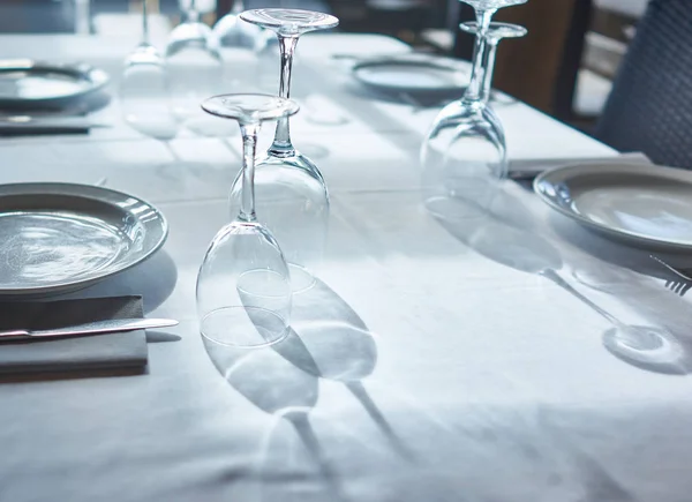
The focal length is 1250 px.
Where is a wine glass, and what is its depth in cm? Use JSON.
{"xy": [286, 165], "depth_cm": 89.3}
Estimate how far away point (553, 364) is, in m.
0.798
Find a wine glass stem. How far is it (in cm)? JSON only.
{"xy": [284, 92], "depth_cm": 86.8}
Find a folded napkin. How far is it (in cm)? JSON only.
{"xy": [551, 163], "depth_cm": 110.3}
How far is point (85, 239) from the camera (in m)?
0.895
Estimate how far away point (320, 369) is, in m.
0.780
